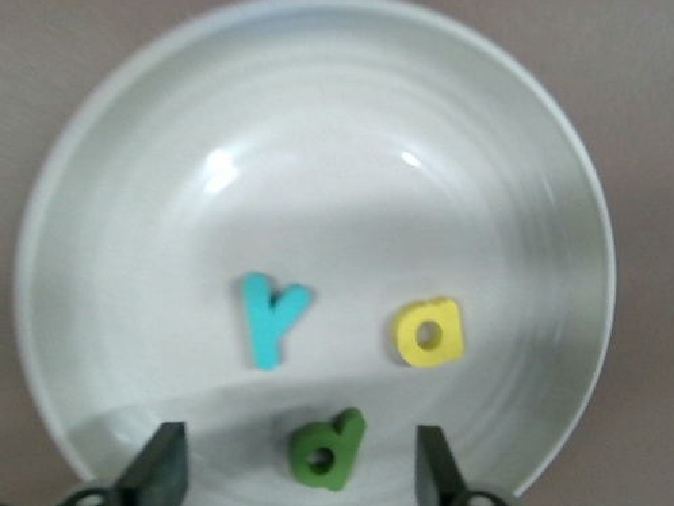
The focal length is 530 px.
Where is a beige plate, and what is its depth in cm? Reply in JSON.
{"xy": [307, 106], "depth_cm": 17.8}
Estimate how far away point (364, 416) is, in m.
0.202
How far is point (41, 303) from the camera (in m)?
0.162
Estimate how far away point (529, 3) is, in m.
0.191
